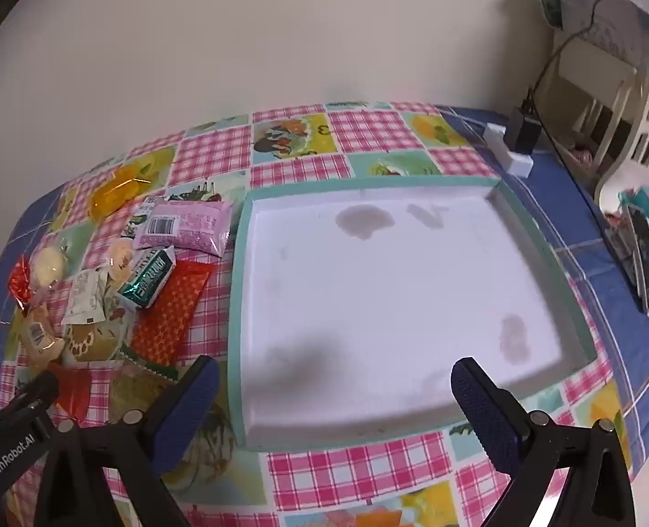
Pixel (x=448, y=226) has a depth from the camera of 27.0 centimeters.
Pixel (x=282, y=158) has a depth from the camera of 35.5 centimeters.
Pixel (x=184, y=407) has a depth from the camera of 7.3 centimeters.
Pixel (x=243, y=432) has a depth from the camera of 14.7 centimeters.
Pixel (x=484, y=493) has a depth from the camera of 12.3 centimeters.
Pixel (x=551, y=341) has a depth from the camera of 18.5 centimeters.
